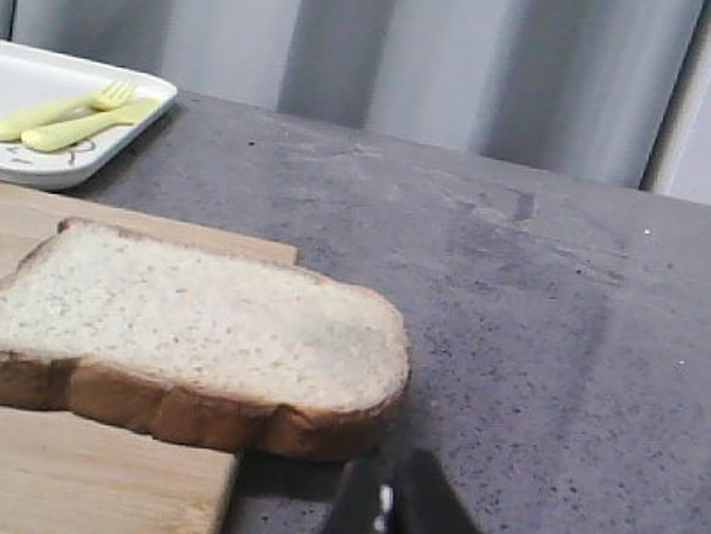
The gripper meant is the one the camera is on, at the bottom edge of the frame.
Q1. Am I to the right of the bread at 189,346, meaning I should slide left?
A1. Yes

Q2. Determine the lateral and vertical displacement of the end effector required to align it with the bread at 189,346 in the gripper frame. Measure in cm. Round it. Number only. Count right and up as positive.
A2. -6, -4

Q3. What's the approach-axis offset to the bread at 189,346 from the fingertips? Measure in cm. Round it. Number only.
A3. 15

